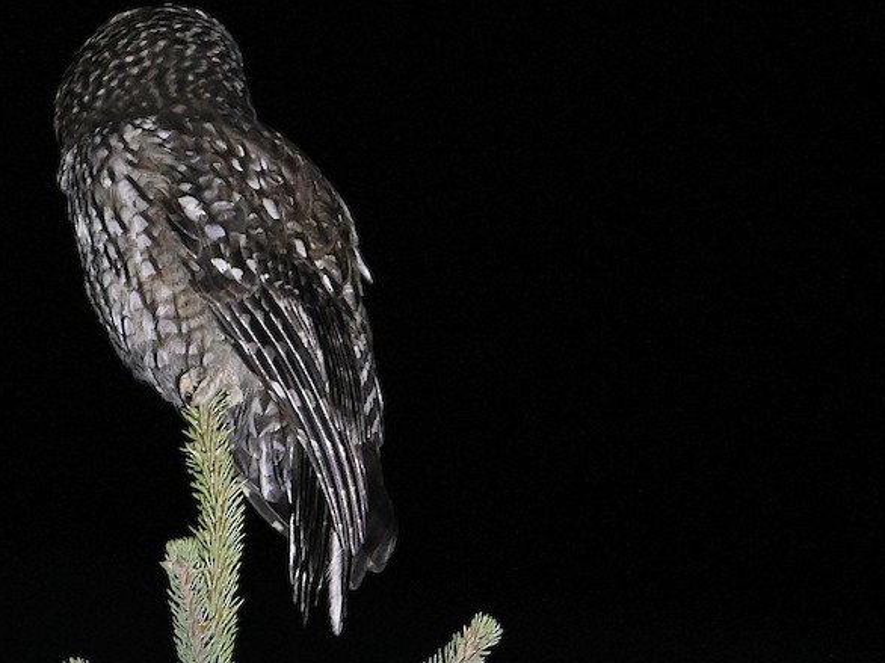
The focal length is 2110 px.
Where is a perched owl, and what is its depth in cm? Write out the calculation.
Pixel: (228, 278)
Edges: (114, 17), (343, 625)
Apparent size = √((343 − 114)² + (625 − 17)²) = 650 px
Actual size ≈ 28.5 cm
Distance = focal length × actual size ÷ apparent size = 2110 × 28.5 ÷ 650 = 92.5 cm
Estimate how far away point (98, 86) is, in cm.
95.8
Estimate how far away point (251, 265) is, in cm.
90.7
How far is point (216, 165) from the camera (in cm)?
91.9
